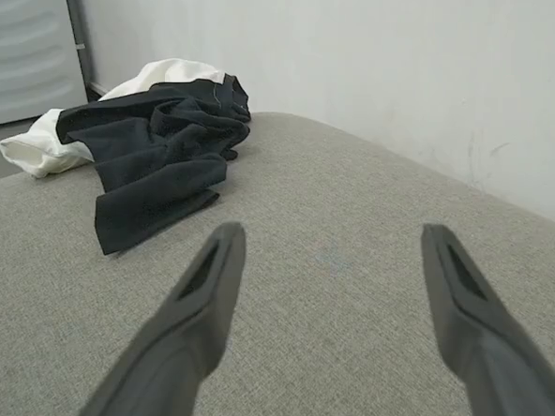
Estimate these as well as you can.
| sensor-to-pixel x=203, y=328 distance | 8.9 centimeters |
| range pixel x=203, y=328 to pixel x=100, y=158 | 35.4 centimeters |
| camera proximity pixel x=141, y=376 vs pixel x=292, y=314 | Pixel x=141, y=376 |
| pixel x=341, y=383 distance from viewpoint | 24.3 centimeters |
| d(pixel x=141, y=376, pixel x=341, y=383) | 18.5 centimeters |
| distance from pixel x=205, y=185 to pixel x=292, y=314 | 15.9 centimeters |
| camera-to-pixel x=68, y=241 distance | 37.4 centimeters |
